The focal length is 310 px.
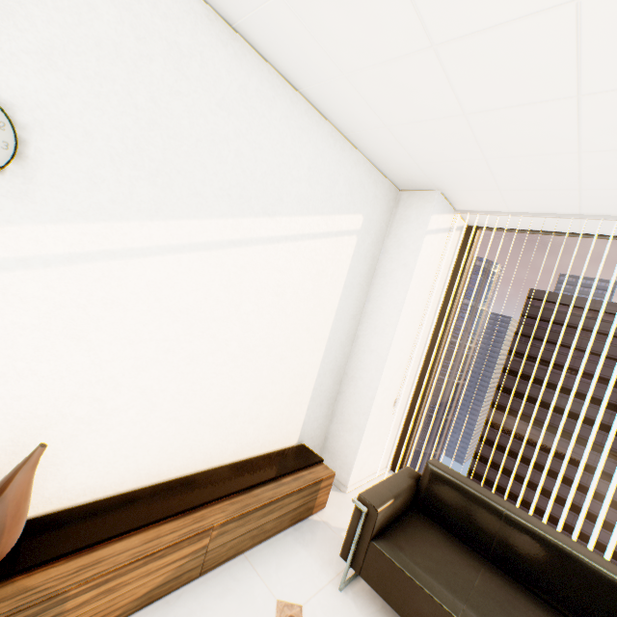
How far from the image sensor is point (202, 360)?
77.9 inches

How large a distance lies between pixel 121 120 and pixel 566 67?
192cm

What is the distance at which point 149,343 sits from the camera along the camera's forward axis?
171cm

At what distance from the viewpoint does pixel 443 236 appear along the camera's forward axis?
3154mm

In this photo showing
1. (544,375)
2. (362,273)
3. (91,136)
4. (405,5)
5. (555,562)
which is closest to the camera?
(405,5)

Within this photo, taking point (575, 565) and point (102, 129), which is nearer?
point (102, 129)

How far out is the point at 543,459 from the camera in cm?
4588

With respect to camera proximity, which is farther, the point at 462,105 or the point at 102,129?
the point at 462,105

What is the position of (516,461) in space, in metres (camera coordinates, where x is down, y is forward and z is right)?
(23.74, 47.94, 32.28)

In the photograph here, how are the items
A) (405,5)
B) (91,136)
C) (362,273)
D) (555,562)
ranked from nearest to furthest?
1. (405,5)
2. (91,136)
3. (555,562)
4. (362,273)

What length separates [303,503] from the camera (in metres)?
2.42

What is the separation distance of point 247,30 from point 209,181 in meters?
0.77

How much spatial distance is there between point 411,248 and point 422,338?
1087mm

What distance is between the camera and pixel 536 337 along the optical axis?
48438mm

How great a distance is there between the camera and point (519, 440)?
158 feet

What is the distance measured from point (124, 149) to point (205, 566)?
2297 millimetres

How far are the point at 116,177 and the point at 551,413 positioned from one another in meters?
60.2

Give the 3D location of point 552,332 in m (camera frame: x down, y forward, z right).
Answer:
(3.62, 47.22, 37.41)

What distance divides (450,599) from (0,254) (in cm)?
267

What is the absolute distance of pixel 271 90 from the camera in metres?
1.85

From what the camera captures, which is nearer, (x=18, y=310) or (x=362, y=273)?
(x=18, y=310)

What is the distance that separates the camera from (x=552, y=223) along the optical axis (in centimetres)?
281

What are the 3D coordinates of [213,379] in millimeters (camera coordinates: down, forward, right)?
(476, 2072, -638)
